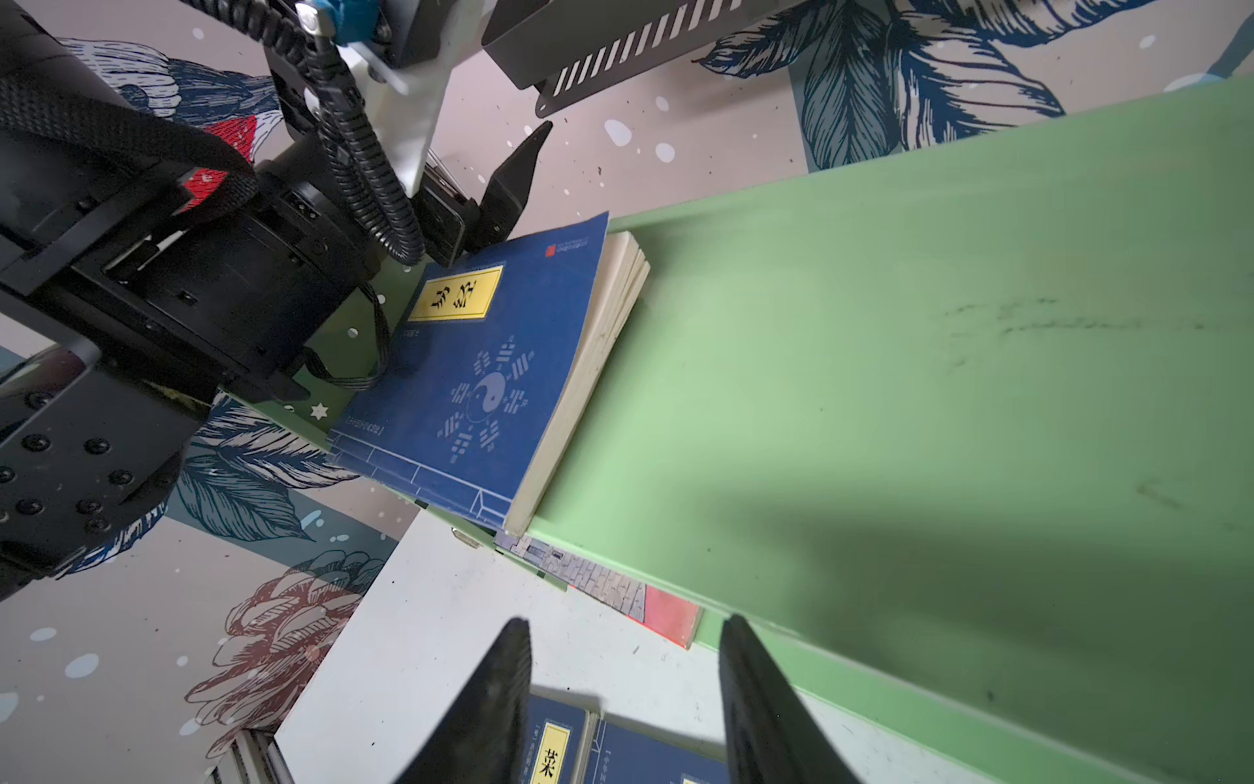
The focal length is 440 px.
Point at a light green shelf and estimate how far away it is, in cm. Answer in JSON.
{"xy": [884, 340], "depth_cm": 14.7}
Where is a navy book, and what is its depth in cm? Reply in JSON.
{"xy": [489, 379], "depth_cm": 20.8}
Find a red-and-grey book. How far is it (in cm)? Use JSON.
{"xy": [650, 604], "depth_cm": 28.4}
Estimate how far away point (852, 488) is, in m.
0.124
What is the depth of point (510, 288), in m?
0.230
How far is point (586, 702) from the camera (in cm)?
39.9
